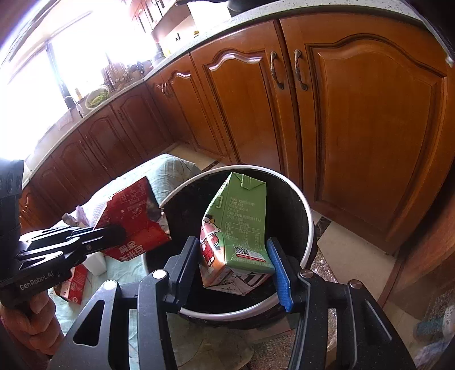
Q: Would the green drink carton make it through a 7 centimeters-wide passage?
A: yes
Q: At what distance from the camera does the green drink carton appear? Tell me briefly.
A: The green drink carton sits about 9.0 centimeters away.
